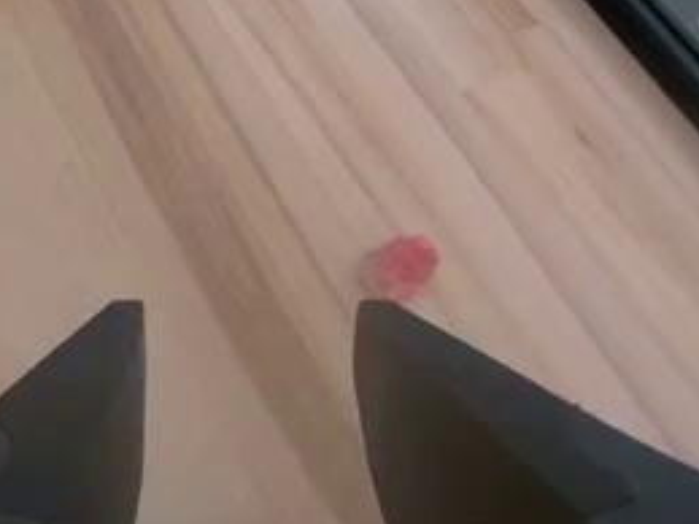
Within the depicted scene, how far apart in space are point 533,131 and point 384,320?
0.352 metres

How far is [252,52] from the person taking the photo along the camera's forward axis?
40.3cm

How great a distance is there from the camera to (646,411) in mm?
390

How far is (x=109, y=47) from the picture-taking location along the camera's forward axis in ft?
1.239

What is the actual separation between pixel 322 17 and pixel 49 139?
0.153 m

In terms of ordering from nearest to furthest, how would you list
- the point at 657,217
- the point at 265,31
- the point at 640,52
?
the point at 265,31, the point at 657,217, the point at 640,52

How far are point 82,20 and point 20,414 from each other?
34.5cm

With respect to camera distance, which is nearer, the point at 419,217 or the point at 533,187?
the point at 419,217

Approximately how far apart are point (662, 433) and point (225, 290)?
18.5 centimetres

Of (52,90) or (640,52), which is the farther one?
(640,52)

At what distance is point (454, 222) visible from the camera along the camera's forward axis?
0.400 meters

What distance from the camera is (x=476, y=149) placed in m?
0.422

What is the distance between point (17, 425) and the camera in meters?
0.069

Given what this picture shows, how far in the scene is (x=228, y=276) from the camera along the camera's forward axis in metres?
0.350

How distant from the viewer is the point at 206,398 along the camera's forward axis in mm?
326

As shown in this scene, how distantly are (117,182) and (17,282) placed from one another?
0.197 feet

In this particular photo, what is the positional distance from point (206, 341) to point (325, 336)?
0.158ft

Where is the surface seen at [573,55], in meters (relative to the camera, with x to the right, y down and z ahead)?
(0.112, -0.107, 0.471)

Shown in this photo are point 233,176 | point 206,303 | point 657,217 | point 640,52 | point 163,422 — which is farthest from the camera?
point 640,52

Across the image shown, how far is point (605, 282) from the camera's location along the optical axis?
0.413 metres

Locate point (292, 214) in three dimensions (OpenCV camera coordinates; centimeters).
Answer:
(-2.5, -2.0, 37.3)

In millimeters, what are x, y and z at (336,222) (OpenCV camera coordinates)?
(-7, -17, 379)
